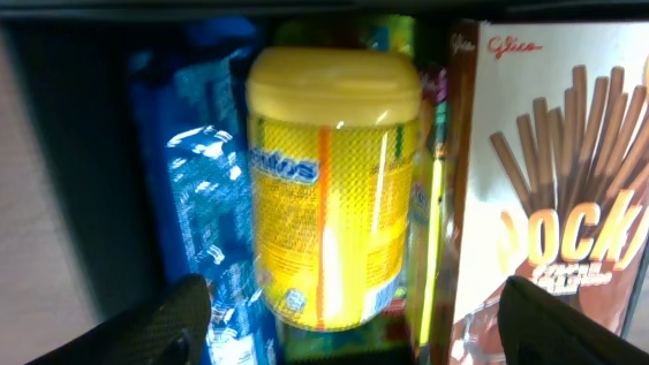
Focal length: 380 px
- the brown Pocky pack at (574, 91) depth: 10 centimetres
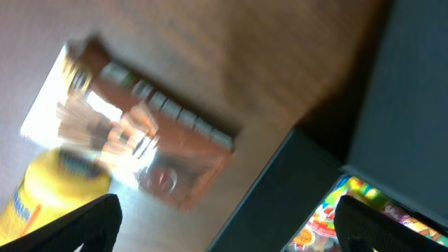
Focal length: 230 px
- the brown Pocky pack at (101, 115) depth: 16 centimetres
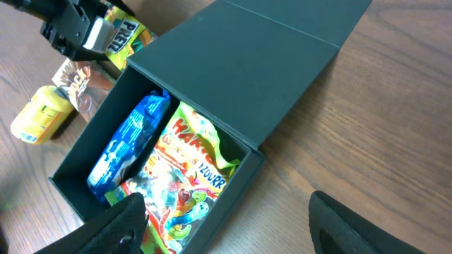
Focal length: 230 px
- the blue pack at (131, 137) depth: 31 centimetres
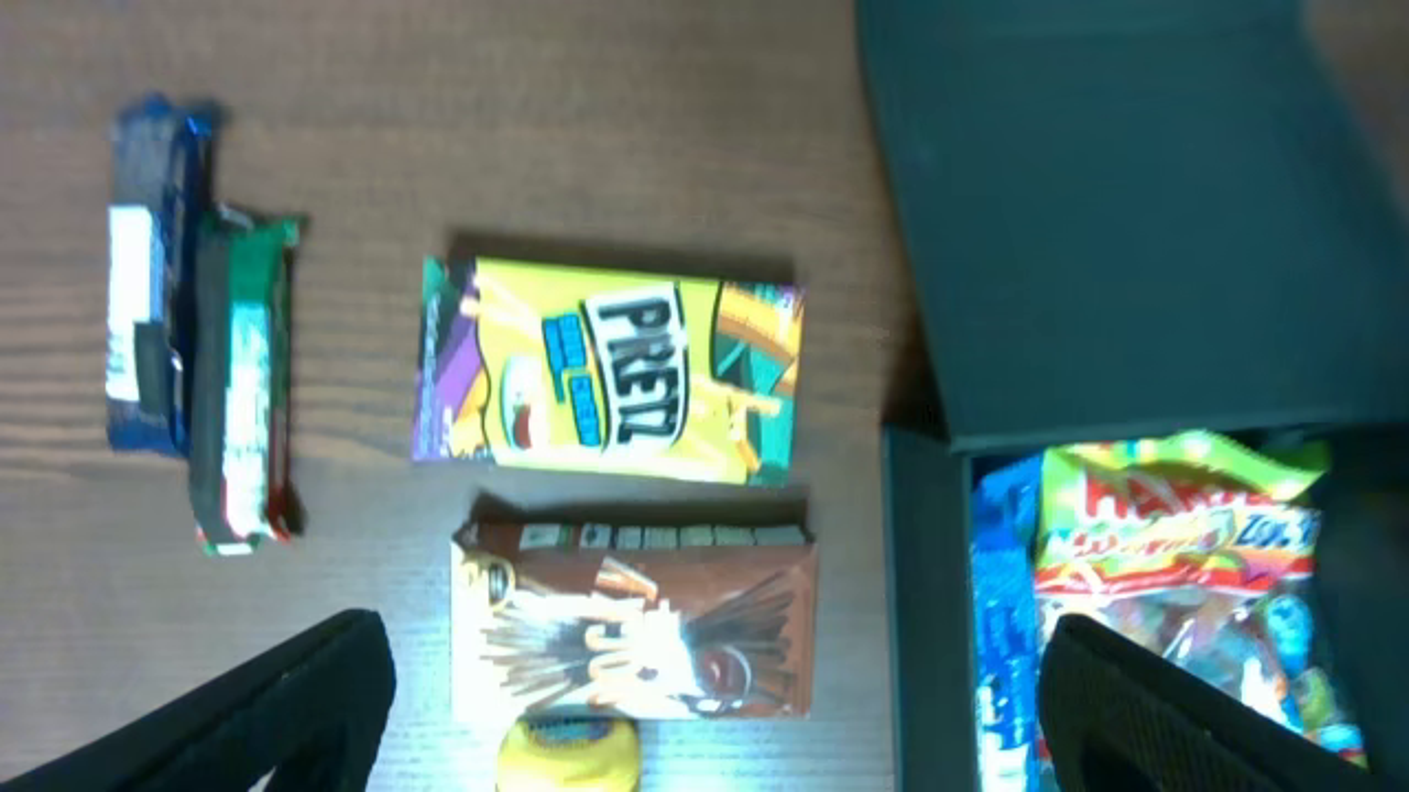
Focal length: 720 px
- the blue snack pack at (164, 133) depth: 27 centimetres
